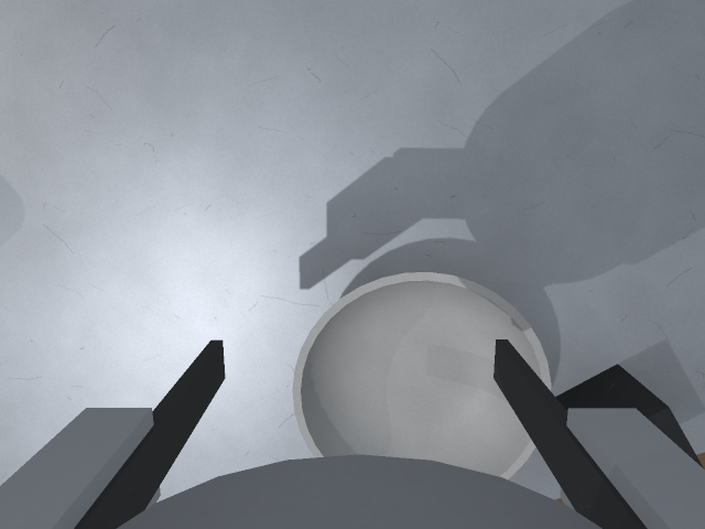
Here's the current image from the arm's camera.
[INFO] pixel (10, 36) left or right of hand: Left.
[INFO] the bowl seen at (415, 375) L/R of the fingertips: Right.
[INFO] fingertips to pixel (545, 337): 3.4 inches.
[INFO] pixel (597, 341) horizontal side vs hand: Right.
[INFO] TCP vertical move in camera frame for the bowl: Down.
